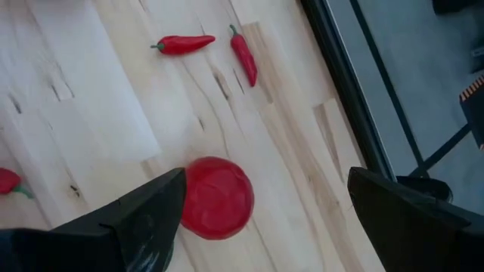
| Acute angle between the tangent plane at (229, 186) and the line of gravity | 70 degrees |
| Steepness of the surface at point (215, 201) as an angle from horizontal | 19 degrees |
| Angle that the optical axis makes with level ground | 66 degrees |
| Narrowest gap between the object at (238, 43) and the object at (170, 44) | 21 mm |
